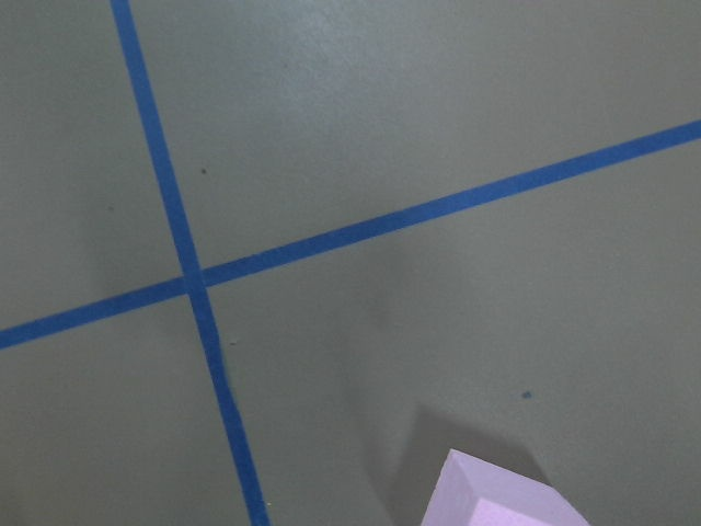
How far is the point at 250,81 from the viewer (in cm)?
27.8

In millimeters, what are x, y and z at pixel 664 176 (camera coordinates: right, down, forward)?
(172, -46, 277)

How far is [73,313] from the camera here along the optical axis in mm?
273

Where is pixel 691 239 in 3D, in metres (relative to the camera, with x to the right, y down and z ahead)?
(0.186, -0.012, 0.275)

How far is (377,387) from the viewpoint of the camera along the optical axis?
0.890ft

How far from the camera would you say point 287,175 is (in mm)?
276

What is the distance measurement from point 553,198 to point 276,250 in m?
0.154

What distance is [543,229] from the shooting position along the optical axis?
0.275 m

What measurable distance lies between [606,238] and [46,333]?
0.308 meters

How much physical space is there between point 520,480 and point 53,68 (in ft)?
1.097

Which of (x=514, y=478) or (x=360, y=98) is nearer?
(x=514, y=478)

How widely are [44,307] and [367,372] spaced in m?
0.178

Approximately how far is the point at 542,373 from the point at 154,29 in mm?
284

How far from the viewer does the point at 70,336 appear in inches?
10.73

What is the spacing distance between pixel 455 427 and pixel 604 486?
0.280 feet

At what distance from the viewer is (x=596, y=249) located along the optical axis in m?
0.275

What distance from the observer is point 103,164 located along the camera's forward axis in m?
0.276

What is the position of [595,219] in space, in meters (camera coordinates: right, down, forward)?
(0.133, -0.023, 0.275)

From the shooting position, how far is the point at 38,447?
0.885 ft

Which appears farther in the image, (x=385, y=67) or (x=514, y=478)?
(x=385, y=67)
